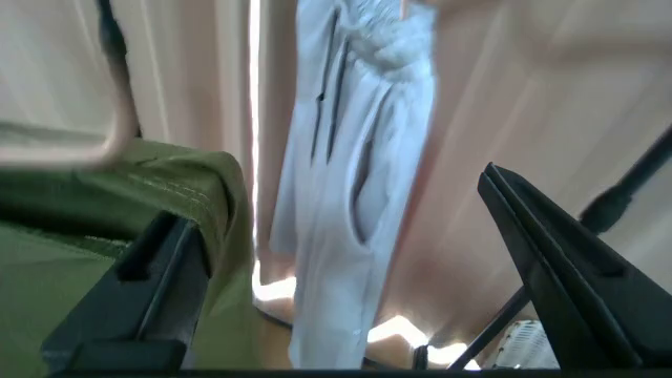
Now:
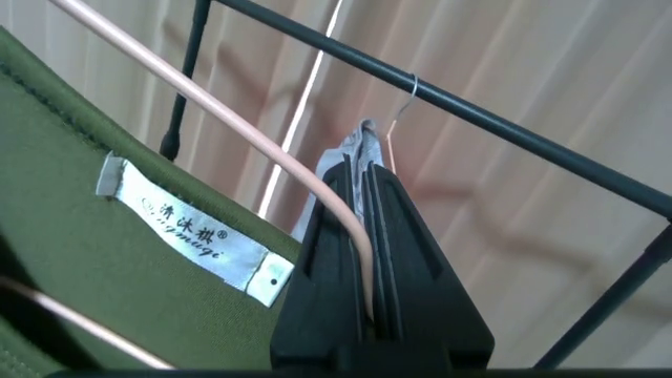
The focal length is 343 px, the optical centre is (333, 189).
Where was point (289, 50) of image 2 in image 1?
out of view
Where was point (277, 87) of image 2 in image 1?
out of view
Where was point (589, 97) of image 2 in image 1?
out of view
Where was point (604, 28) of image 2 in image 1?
out of view
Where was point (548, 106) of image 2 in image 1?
out of view
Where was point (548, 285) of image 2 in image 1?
[605, 98]
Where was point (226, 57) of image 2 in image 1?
out of view
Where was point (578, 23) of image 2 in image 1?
out of view
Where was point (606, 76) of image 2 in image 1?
out of view
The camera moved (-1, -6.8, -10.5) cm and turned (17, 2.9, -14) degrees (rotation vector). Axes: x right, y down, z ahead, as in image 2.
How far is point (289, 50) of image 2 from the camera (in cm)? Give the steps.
In image 1: out of view, so can't triangulate
Depth ~ 68.1 cm
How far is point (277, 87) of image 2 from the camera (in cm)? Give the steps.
In image 1: out of view, so can't triangulate
Depth ~ 71.0 cm
